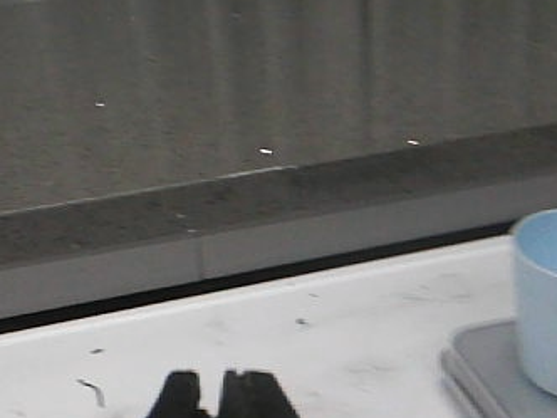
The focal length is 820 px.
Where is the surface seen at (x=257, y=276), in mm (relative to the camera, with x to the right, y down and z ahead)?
(-17, 53, 647)

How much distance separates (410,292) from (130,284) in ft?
0.691

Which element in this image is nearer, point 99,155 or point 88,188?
point 88,188

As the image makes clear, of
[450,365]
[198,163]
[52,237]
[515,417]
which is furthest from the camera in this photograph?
[198,163]

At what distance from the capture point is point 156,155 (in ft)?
2.075

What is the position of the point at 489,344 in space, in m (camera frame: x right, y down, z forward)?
(0.124, 0.081, 0.494)

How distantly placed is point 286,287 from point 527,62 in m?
0.330

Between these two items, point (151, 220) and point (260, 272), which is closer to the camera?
point (151, 220)

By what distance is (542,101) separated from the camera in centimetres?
68.7

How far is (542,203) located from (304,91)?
22.4cm

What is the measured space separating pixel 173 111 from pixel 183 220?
15.5cm

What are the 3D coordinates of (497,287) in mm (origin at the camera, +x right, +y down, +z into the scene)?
(162, 59, 620)

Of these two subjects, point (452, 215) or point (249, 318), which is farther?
point (452, 215)

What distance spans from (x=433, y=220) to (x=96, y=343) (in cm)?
28.4

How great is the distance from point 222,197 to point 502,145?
22.0 centimetres

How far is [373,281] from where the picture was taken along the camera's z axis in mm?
637

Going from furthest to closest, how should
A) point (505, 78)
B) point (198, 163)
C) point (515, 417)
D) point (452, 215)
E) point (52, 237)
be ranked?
point (505, 78), point (452, 215), point (198, 163), point (52, 237), point (515, 417)

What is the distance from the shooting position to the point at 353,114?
2.254ft

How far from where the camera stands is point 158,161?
0.619 meters

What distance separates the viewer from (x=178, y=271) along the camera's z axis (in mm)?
624

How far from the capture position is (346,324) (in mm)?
587

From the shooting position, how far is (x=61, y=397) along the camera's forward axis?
0.526 metres

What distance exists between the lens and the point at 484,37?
2.823ft
